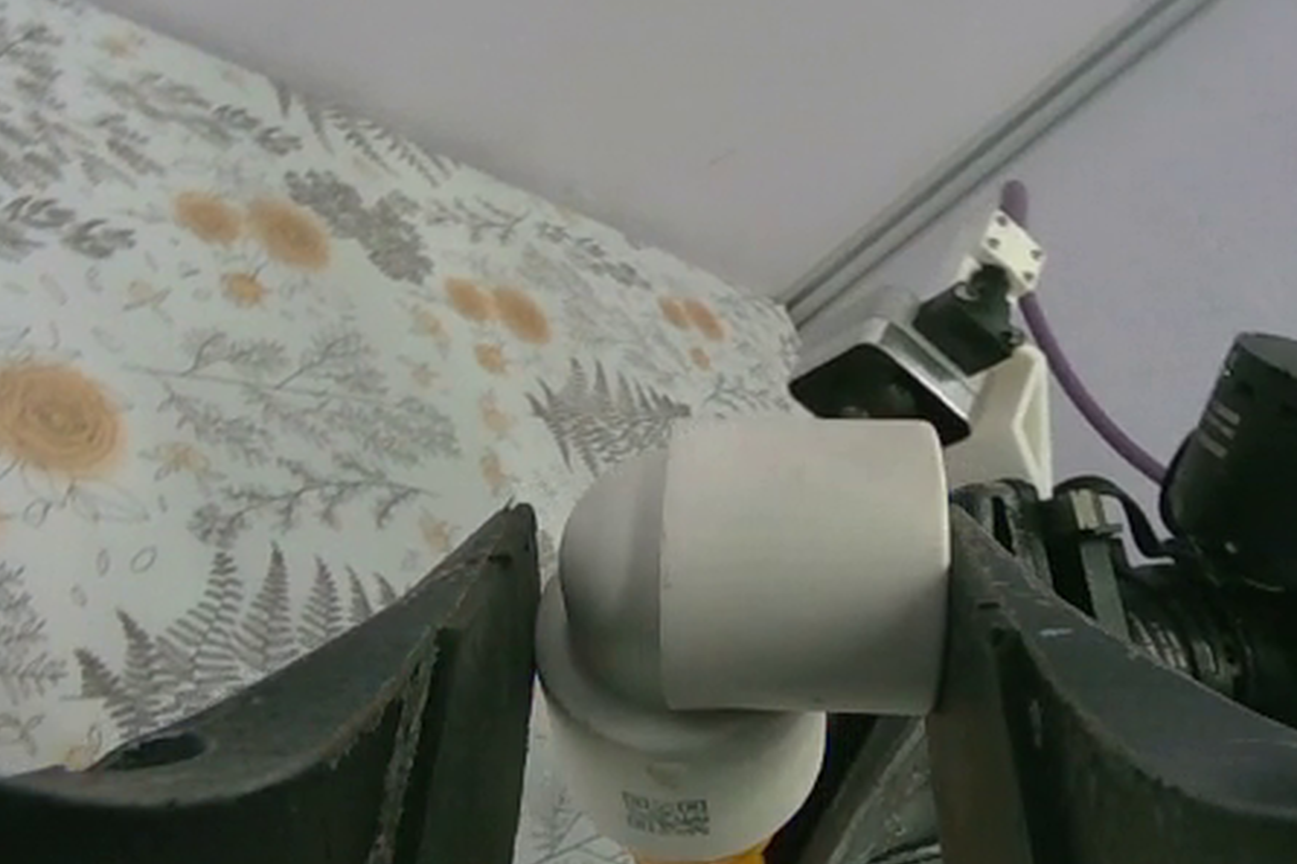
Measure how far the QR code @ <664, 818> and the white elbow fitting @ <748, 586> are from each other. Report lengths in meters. 0.04
